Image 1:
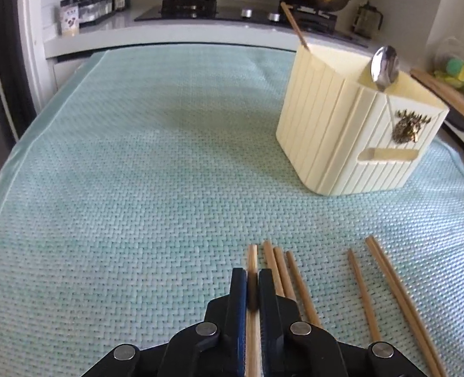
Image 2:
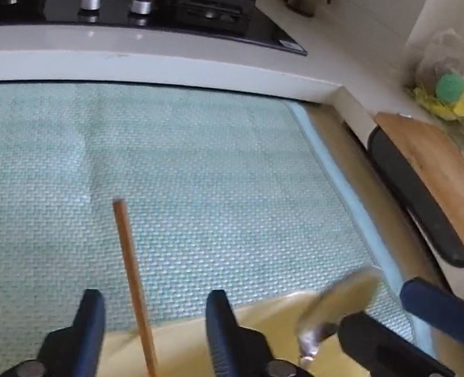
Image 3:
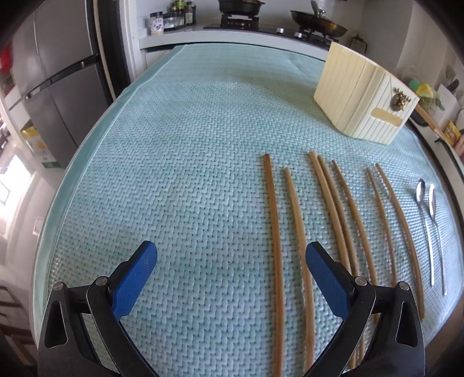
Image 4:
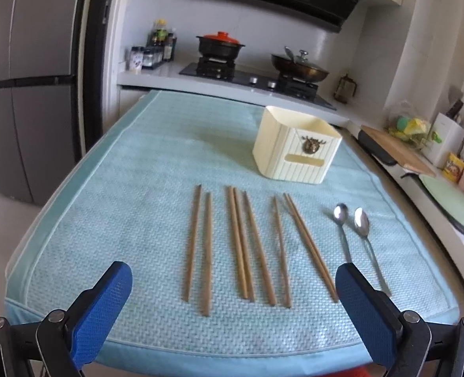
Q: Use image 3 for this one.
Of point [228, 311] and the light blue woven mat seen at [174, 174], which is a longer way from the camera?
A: The light blue woven mat seen at [174, 174].
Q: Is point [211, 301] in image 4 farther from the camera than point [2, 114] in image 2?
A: No.
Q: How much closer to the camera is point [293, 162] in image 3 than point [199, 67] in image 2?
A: 35.5 centimeters.
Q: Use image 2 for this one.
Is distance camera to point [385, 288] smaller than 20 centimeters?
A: No.
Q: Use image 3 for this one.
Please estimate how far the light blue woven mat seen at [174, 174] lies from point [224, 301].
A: About 12.0 centimeters.
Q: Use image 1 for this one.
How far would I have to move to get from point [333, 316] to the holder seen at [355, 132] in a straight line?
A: About 15.4 centimeters.
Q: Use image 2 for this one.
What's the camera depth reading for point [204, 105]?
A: About 52.9 centimeters.
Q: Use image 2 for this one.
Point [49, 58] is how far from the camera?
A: About 43.5 centimeters.
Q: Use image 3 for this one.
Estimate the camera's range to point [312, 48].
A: About 48.1 centimeters.
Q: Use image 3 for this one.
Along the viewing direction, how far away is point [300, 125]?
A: About 22.5 centimeters.
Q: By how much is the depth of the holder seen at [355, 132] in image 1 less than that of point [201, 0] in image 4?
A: 90.9 centimeters.
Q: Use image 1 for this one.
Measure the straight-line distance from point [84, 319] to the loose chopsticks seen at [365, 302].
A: About 21.7 centimeters.
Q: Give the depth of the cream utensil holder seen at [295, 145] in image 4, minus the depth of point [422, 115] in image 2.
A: -26.0 centimeters.
